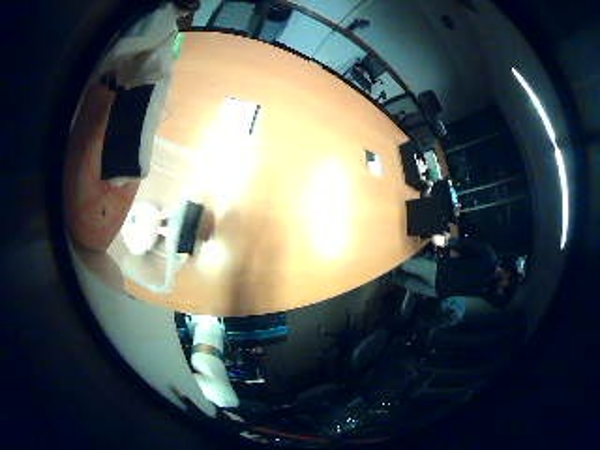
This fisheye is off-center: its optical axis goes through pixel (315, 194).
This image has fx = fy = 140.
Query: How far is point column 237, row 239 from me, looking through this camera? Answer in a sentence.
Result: The camera is 15.0 inches from point column 237, row 239.
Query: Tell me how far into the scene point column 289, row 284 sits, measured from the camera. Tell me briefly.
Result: 17.1 inches, roughly.
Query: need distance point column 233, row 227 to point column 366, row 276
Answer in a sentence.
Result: It comes to 26.2 inches.
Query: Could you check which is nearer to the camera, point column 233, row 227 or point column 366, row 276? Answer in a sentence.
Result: I'd say point column 233, row 227.
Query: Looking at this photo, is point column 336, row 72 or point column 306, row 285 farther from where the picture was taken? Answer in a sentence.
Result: My answer is point column 336, row 72.
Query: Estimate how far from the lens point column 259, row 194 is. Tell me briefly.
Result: Depth: 17.7 inches.
